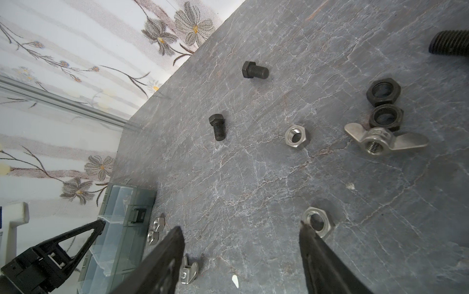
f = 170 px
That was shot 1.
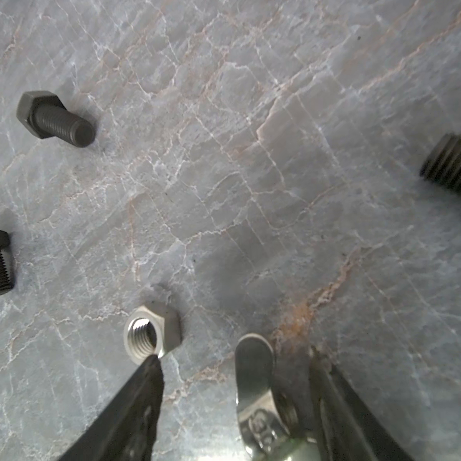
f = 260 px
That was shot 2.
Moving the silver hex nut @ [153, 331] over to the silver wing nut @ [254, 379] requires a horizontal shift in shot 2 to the right.
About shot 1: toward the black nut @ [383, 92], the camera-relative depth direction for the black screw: closer
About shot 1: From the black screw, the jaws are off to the right as seen in the photo.
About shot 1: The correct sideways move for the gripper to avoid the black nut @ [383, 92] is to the left.
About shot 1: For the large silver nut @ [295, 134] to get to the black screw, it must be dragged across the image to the left.
